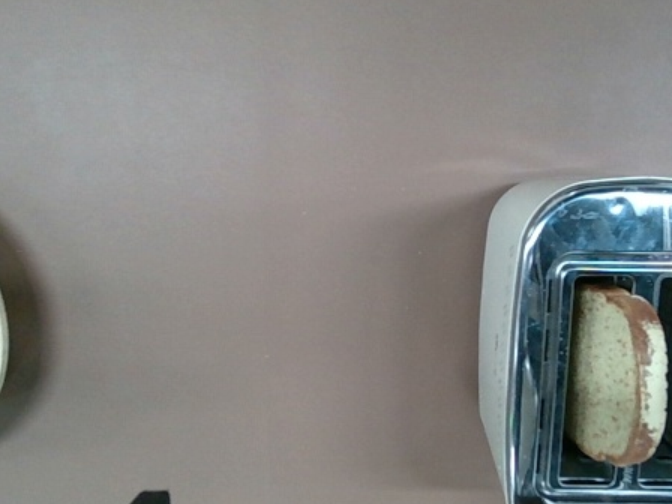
Input: Pixel (203, 471) vs pixel (552, 164), which is nearer the lens?
Output: Pixel (552, 164).
Input: What's the distance from my viewpoint to pixel (224, 446)? Round it. Don't use digits.
Output: Fifty-eight centimetres.
Input: Please tell me whether pixel (564, 428) or pixel (225, 90) is farther from the camera.
Output: Pixel (225, 90).
Input: So how far away from us is pixel (627, 111) in this picture? Round it. Don't use digits.
Output: Forty-nine centimetres.
Input: Is pixel (426, 278) less than 90 centimetres from the camera? (yes/no)
Output: Yes.
Input: What's the length of the vector from pixel (564, 428) to pixel (224, 446)? Round it. Don't use digits.
Output: Thirty-four centimetres.
